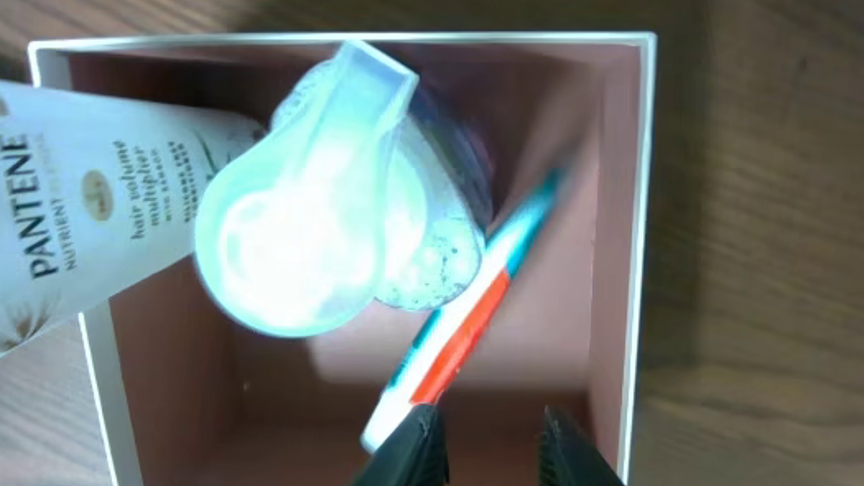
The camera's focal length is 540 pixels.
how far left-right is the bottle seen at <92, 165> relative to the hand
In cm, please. Left 10.5cm.
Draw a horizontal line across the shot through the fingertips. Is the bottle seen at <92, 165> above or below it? Above.
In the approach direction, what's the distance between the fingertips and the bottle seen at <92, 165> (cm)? 6.5cm.
